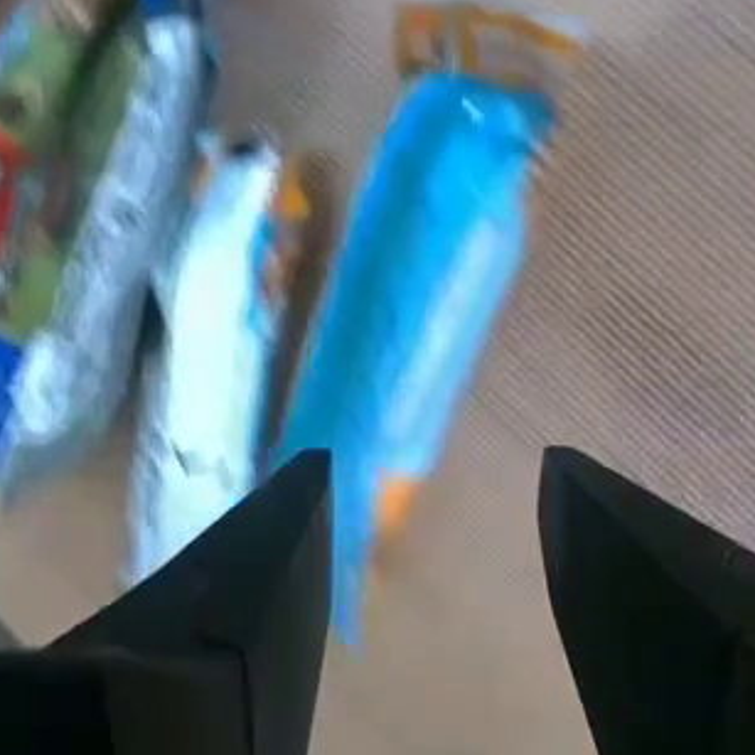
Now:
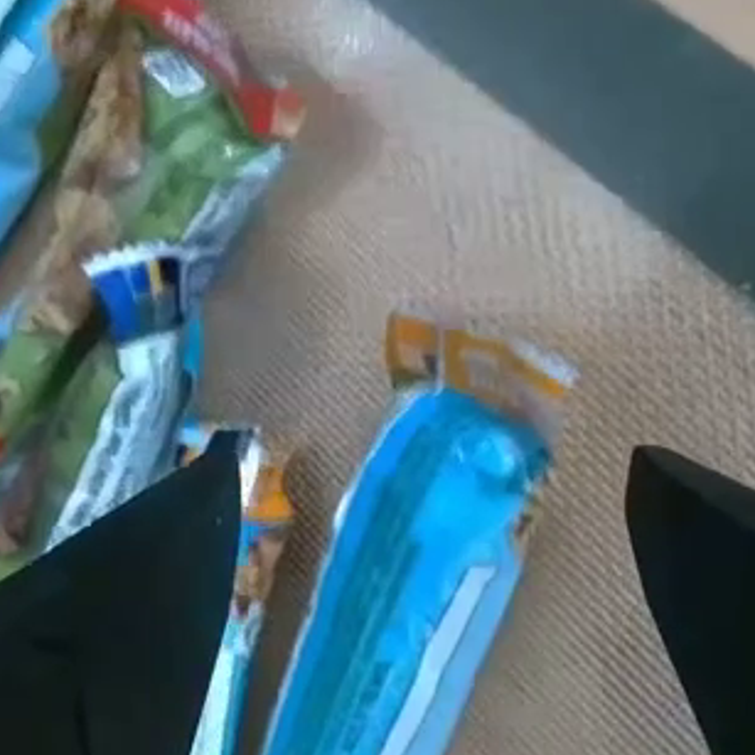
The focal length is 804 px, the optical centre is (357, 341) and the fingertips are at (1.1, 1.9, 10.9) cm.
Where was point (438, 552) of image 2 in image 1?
[450, 215]
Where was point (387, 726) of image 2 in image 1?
[401, 371]
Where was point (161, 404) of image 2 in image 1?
[187, 94]
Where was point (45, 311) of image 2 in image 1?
[64, 4]
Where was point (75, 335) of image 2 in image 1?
[93, 34]
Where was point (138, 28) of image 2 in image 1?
out of view
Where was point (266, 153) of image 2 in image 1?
out of view
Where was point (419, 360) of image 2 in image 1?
[427, 46]
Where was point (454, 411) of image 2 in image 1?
[462, 89]
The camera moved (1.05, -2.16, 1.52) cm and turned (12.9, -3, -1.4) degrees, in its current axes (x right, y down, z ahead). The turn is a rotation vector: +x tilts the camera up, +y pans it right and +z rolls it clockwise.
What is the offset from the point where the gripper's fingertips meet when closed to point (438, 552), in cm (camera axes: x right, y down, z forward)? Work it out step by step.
Same point in image 1: (450, 215)
Lens distortion: small
Corrected for the turn = (450, 215) rotated by (-12.9, 3, 1.4) degrees = (493, 400)
Shift in y = 400 - 552 = -152 px
Pixels from centre = 400 - 341 = 59 px
Depth = (focal length * move down - pixels from centre * move ahead) / shift = (804 * (-2.16) - 59 * 1.52) / (-152) = (-1736.64 - 89.68) / (-152) = -1826.32 / (-152) = 12.0 cm
Right of the camera = (x - centre x) * depth / focal length = (438 - 357) * 12.0 / 804 = 1.2 cm
Down from the camera = (y - centre y) * depth / focal length = (552 - 341) * 12.0 / 804 = 3.1 cm
Offset = (right, down, depth) - fingertips = (1.2, 3.1, 12.0) - (1.1, 1.9, 10.9) = (0.1, 1.2, 1.1) cm
Between the fingers? maybe
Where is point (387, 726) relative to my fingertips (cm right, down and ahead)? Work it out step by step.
Same point in image 1: (401, 371)
Lens distortion: small
Corrected for the turn = (401, 371) rotated by (-12.9, 3, 1.4) degrees = (443, 559)
Shift in y = 559 - 726 = -167 px
Pixels from centre = 559 - 341 = 218 px
Depth = (focal length * move down - pixels from centre * move ahead) / shift = (804 * (-2.16) - 218 * 1.52) / (-167) = (-1736.64 - 331.36) / (-167) = -2068 / (-167) = 12.4 cm
Right of the camera = (x - centre x) * depth / focal length = (387 - 357) * 12.4 / 804 = 0.5 cm
Down from the camera = (y - centre y) * depth / focal length = (726 - 341) * 12.4 / 804 = 5.9 cm
Offset = (right, down, depth) - fingertips = (0.5, 5.9, 12.4) - (1.1, 1.9, 10.9) = (-0.6, 4.0, 1.5) cm
Between the fingers? no
